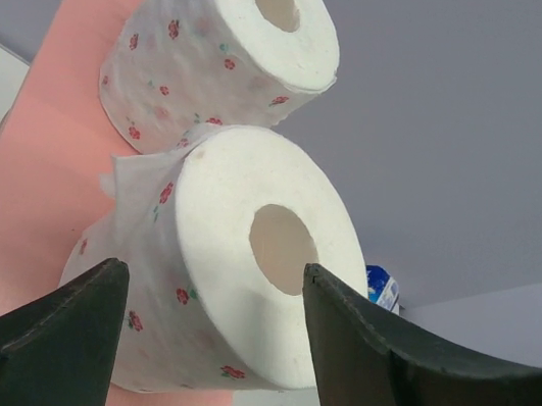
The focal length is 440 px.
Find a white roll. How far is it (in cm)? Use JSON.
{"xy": [223, 56], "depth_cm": 21.5}
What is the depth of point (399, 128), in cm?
63.8
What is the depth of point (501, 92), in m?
0.56
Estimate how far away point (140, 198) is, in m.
0.17
